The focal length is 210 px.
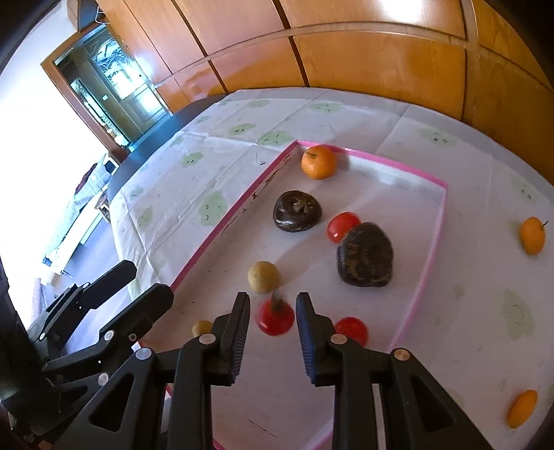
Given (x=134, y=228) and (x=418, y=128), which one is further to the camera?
(x=134, y=228)

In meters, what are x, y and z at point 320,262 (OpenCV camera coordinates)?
(0.043, 0.018, 0.186)

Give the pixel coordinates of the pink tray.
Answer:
[434,239]

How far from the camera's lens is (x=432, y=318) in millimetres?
130

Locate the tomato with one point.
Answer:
(275, 317)

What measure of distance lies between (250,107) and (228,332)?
1.647 ft

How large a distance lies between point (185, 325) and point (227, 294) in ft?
0.194

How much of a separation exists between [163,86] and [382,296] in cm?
139.2

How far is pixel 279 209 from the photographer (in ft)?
0.659

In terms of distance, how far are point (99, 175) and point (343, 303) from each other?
7.589 feet

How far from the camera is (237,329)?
8.5 centimetres

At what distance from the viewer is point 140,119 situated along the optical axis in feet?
9.925

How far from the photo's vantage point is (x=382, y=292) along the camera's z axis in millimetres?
154

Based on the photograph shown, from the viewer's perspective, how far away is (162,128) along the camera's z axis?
668 mm

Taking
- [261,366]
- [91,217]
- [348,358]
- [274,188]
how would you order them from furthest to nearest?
[91,217] → [274,188] → [261,366] → [348,358]

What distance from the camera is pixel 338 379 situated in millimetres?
62

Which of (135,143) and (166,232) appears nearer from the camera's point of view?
(166,232)

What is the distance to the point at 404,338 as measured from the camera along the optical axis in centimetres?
13.2

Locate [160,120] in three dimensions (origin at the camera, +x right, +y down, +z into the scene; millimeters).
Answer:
(-2155, -2324, 3214)
